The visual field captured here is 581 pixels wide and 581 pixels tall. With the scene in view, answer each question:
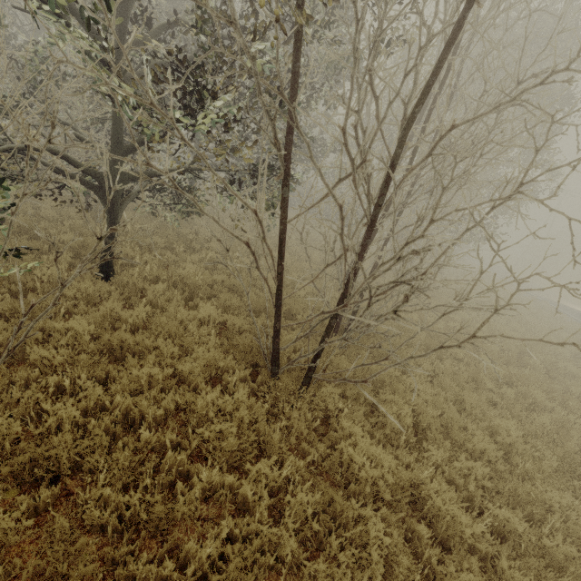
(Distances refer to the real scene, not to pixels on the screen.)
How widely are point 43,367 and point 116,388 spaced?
45.3 inches

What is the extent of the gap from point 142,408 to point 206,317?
271 cm

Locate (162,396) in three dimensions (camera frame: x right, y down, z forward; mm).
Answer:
(-1964, 1617, 4441)

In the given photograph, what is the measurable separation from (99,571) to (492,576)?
4.48 m

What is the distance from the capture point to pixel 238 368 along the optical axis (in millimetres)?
5609

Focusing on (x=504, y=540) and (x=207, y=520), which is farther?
(x=504, y=540)

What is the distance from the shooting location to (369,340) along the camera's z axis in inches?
316

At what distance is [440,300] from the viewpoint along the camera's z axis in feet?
45.3

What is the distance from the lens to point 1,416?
143 inches

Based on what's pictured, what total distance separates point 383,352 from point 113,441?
605 centimetres

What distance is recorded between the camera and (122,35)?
18.3ft

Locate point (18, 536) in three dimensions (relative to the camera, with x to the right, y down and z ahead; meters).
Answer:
(-2.66, 2.40, 2.84)

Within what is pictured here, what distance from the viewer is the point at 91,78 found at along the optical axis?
23.6ft

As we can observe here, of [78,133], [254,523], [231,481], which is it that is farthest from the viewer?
[78,133]

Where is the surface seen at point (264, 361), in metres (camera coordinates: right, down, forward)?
(-0.52, 1.43, 5.85)

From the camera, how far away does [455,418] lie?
6.06 m

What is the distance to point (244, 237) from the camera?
14.3 m

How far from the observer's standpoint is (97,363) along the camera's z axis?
4.63 m

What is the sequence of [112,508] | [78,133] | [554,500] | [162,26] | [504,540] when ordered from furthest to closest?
[78,133], [162,26], [554,500], [504,540], [112,508]

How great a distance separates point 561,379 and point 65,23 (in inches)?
592

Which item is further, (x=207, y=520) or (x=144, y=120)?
(x=144, y=120)

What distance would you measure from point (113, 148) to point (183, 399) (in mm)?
5753

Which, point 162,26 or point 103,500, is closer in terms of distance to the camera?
point 103,500
